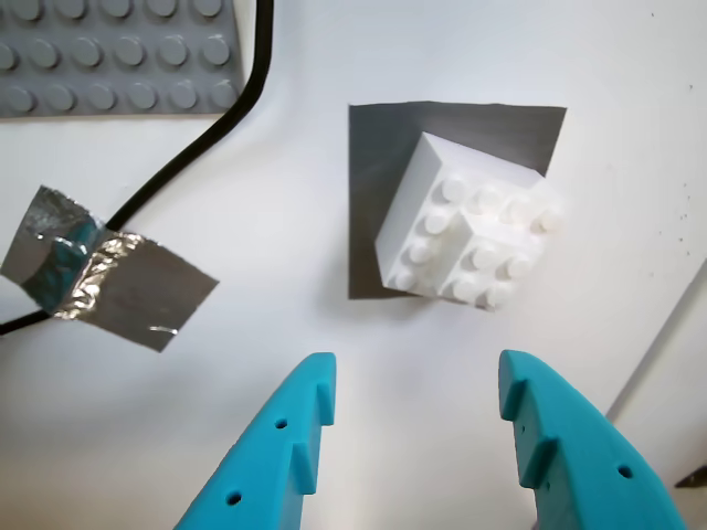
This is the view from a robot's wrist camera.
- The wider white block: how wide (inches)? Number only.
= 1.3
- How far does the wider white block lie from the point of view of this shot (inches)? Number only.
= 3.0
